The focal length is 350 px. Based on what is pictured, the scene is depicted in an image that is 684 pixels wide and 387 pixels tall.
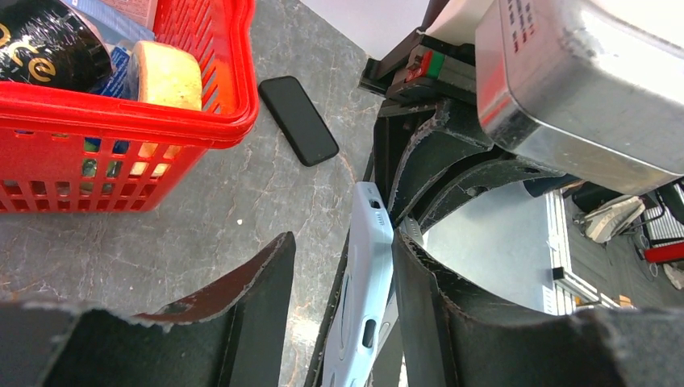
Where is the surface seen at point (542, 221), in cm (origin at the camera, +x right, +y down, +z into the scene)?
(48.3, 6.7, 85.9)

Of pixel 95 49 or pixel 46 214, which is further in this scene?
pixel 46 214

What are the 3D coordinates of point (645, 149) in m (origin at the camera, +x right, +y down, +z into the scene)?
(0.053, -0.008, 0.061)

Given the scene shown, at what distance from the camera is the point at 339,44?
2.247ft

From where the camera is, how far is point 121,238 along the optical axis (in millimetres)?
363

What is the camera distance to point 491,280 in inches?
26.17

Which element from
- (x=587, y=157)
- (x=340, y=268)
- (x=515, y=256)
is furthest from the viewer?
(x=515, y=256)

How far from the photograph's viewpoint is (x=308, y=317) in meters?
0.444

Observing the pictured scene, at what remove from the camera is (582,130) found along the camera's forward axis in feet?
0.200

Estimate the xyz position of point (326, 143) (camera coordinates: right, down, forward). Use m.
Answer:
(-0.034, -0.080, 0.556)

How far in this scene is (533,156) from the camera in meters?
0.072

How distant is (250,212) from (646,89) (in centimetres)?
43.8

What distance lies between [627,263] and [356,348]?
3.896 meters

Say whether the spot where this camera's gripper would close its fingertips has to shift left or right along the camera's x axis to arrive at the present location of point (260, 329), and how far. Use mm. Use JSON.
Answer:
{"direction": "left", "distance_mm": 20}

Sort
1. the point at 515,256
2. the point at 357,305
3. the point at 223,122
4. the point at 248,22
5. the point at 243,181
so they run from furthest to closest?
1. the point at 515,256
2. the point at 243,181
3. the point at 248,22
4. the point at 223,122
5. the point at 357,305

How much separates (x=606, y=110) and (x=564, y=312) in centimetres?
87.2

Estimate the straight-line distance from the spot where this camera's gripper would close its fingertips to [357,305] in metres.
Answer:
0.040

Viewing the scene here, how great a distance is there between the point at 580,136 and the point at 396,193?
4.12 inches

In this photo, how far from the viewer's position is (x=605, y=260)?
2.877m

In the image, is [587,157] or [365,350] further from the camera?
[365,350]

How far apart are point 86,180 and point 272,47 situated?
1.327 feet

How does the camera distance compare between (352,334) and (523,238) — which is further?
(523,238)

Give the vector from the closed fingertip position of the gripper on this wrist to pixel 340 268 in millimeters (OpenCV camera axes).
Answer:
(-8, 88, 348)

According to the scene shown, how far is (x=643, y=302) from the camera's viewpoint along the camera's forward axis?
9.768 feet

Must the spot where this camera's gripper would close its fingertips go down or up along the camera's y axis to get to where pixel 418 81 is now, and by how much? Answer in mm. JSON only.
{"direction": "up", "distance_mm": 55}

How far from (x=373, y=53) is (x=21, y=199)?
2.088ft

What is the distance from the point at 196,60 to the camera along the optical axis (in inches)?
10.73
